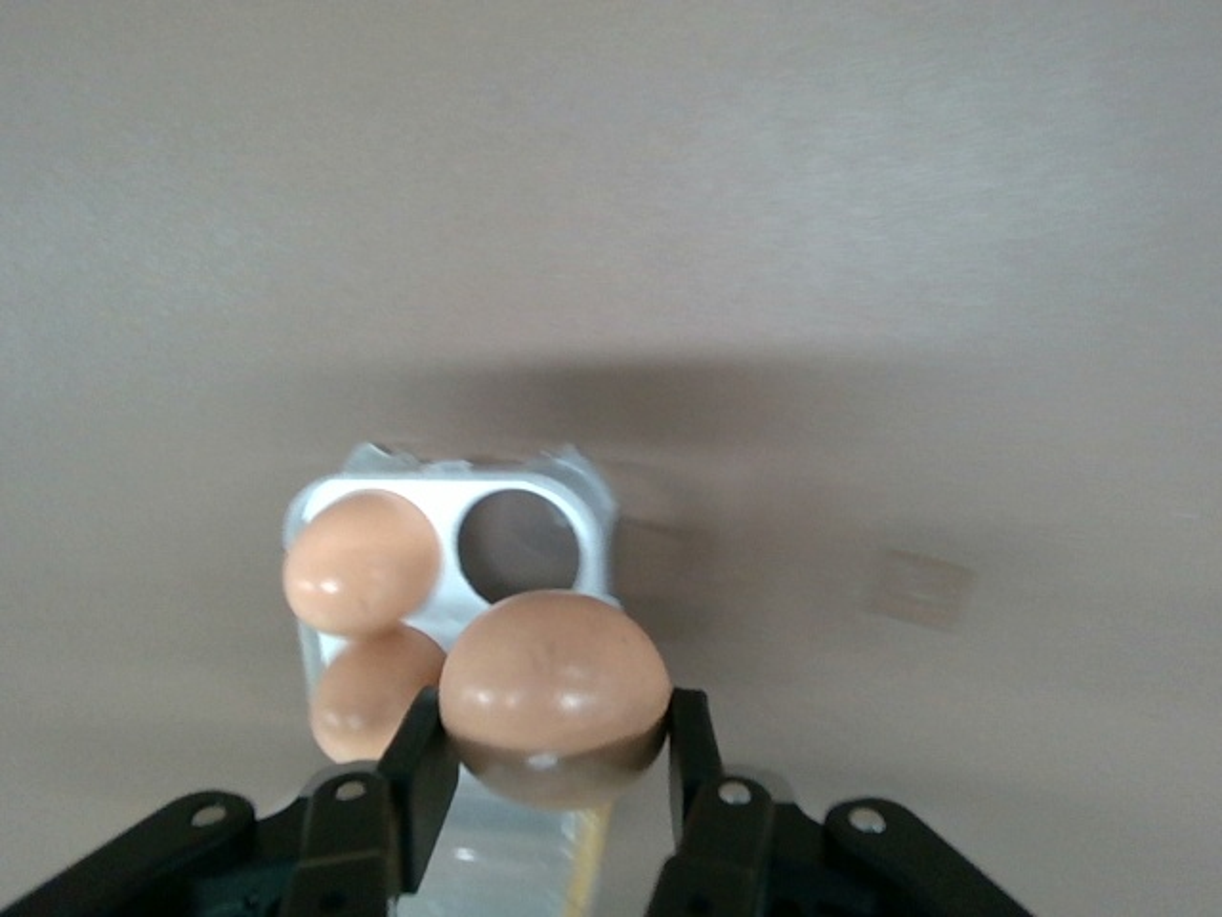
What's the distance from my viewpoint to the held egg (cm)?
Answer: ~13.3 cm
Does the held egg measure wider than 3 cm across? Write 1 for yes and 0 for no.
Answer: 1
